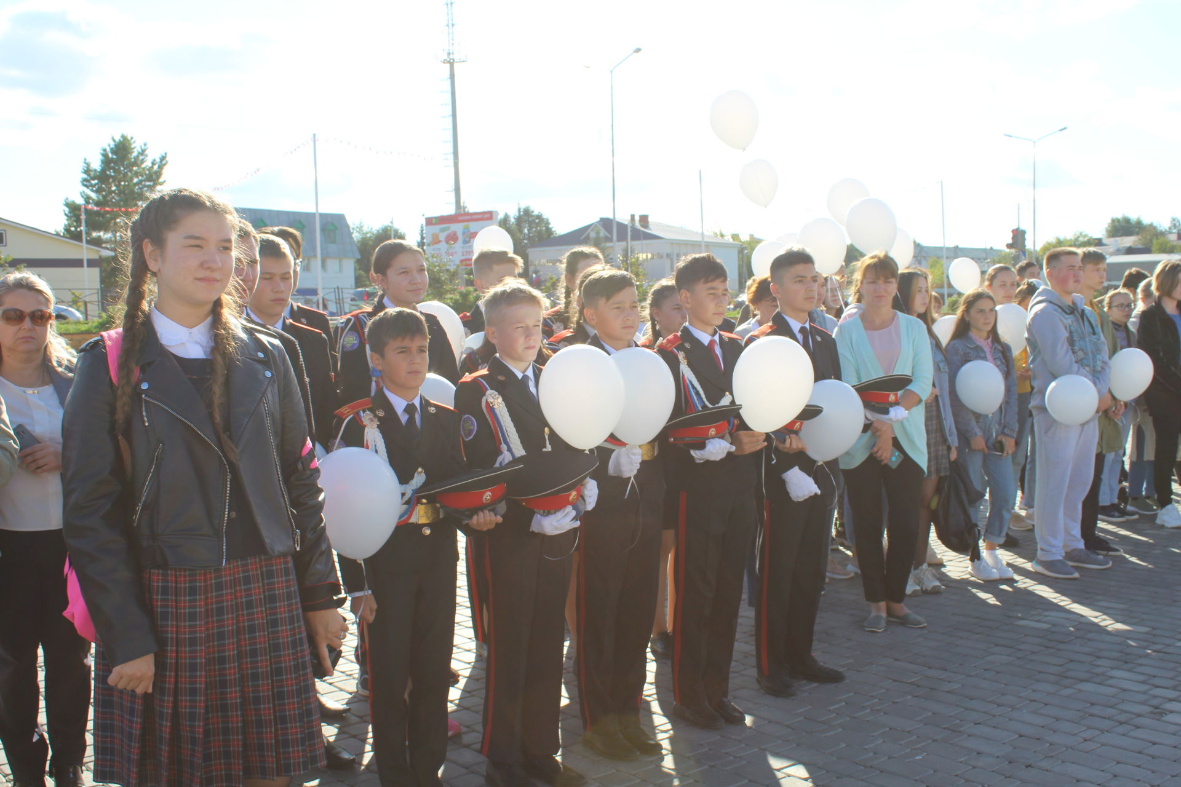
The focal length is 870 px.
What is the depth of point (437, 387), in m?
4.16
